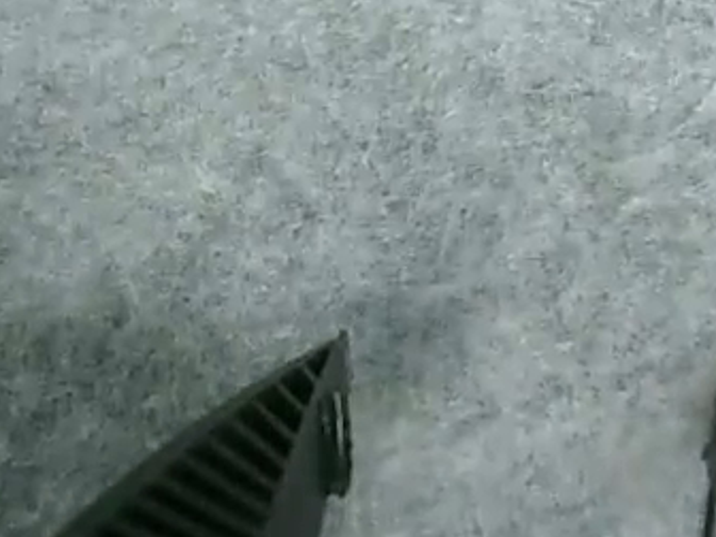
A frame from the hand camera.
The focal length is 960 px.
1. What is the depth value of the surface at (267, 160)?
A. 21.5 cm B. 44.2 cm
A
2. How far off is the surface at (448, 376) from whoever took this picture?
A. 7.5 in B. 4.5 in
A
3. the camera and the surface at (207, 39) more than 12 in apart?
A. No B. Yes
A
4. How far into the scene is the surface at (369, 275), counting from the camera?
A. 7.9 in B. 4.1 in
A
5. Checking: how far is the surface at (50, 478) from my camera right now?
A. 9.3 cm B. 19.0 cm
B
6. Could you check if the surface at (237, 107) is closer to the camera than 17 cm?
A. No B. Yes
A
